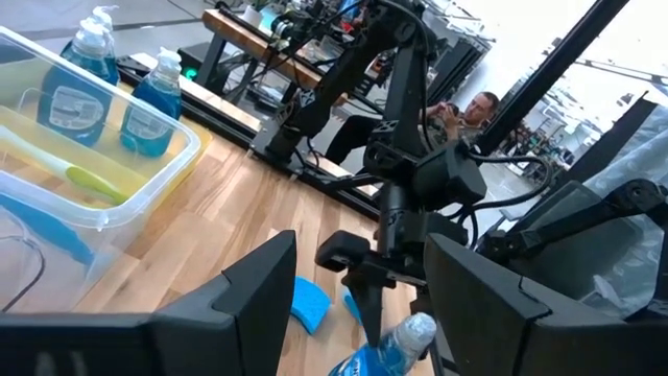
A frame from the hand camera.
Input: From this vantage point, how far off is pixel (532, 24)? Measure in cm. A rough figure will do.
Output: The z-distance from the camera to pixel (532, 24) is 439 cm.
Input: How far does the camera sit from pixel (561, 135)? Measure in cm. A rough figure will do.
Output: The distance between the lens and pixel (561, 135) is 471 cm.
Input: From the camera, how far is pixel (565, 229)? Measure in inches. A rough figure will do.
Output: The camera is separated from pixel (565, 229) by 31 in.
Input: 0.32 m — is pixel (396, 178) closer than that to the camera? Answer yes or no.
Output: no
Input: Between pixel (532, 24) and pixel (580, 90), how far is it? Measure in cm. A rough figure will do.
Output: Pixel (580, 90) and pixel (532, 24) sit about 109 cm from each other.
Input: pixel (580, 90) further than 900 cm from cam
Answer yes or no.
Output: no
